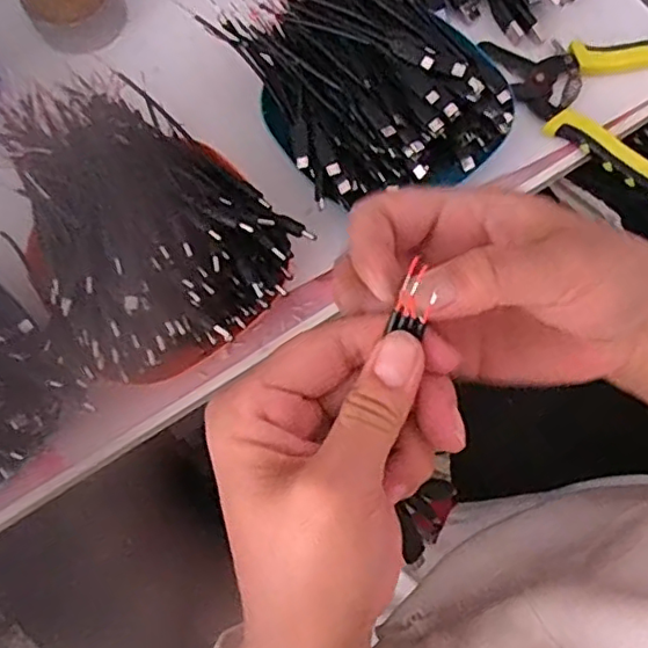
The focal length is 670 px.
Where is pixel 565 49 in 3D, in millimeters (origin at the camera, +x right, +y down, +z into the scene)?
(165, -188, 456)

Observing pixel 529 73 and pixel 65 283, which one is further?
pixel 529 73

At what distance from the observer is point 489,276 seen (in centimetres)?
22.1

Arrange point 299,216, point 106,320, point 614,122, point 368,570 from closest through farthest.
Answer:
point 368,570 → point 106,320 → point 299,216 → point 614,122

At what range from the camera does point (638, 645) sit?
221mm

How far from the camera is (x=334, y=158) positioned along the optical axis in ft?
1.247

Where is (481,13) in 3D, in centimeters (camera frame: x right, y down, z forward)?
(10.9, -21.4, 46.2)

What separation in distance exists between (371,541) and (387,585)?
4.0 centimetres

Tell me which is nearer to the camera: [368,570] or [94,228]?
[368,570]

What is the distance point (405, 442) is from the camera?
0.752 ft

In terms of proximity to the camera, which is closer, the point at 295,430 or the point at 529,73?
the point at 295,430

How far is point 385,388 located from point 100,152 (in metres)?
0.242

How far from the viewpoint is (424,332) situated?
0.223 m

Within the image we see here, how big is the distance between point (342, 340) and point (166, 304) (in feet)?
0.503

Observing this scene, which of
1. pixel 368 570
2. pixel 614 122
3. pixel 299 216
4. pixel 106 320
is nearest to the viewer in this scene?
pixel 368 570

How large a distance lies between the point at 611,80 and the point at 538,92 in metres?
0.048

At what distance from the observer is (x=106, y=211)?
353 mm

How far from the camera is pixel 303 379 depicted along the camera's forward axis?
0.219 meters

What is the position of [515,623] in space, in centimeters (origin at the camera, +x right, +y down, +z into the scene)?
(7.4, 11.5, 25.5)

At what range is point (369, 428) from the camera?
0.683ft

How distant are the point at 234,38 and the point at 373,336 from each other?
0.276 m

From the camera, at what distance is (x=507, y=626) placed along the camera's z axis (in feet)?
0.838

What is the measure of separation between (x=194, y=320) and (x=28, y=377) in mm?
90
